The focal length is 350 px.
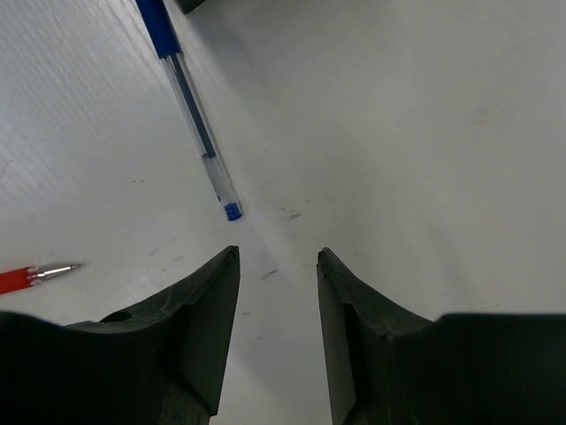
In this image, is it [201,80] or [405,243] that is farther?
[405,243]

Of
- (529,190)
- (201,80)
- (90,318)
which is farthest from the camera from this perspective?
(529,190)

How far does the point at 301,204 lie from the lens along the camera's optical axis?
193mm

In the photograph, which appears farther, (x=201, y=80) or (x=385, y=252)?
(x=385, y=252)

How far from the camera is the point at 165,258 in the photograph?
7.41 inches

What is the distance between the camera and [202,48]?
163mm

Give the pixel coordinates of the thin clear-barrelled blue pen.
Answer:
(196, 123)

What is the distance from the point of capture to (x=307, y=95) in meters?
0.177

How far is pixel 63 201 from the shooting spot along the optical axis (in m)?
0.171

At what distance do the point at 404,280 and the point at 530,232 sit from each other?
0.295ft

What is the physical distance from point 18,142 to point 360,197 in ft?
0.568

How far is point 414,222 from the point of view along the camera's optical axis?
0.682ft

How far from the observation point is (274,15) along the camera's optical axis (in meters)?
0.164

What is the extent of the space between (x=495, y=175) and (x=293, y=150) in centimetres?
12.6

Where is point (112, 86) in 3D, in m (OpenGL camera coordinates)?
(-0.083, 0.058, -0.161)

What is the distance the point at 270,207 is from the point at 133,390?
0.137 metres

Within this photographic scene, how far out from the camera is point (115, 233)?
0.590 ft

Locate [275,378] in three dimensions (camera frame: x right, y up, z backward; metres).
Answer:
(-0.010, -0.108, -0.222)
